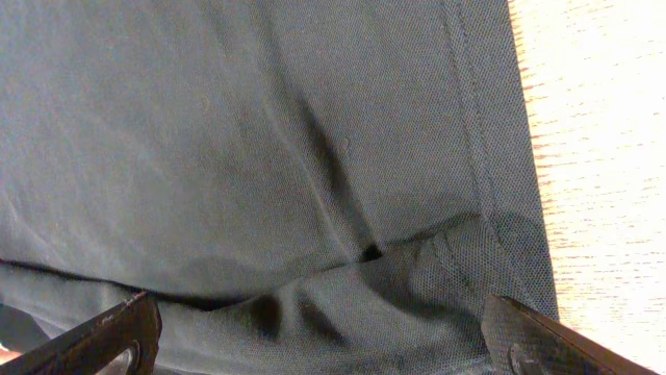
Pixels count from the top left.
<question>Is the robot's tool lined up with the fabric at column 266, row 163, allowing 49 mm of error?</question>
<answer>Yes</answer>
